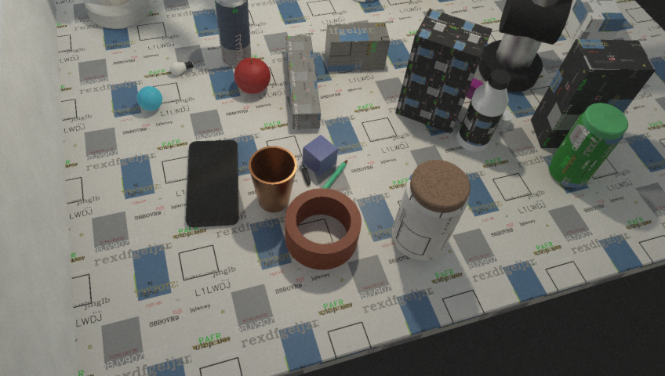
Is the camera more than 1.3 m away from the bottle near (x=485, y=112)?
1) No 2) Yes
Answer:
1
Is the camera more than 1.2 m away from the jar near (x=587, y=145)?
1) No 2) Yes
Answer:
1
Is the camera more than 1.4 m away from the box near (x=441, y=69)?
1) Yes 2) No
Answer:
2
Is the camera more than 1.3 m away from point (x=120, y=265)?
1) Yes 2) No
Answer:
2
